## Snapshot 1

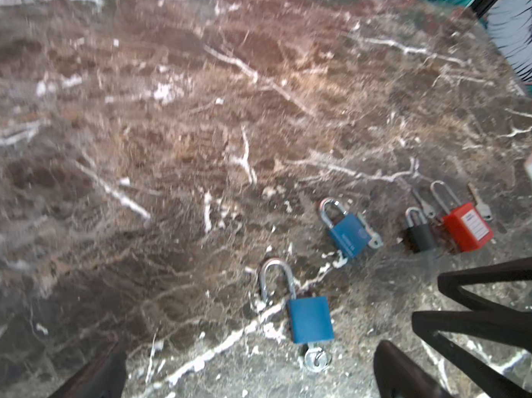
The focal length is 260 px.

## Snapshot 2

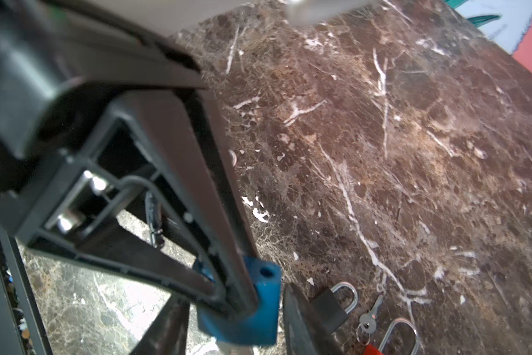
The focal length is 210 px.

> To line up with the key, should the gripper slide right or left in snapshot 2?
right
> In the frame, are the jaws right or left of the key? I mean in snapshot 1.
left
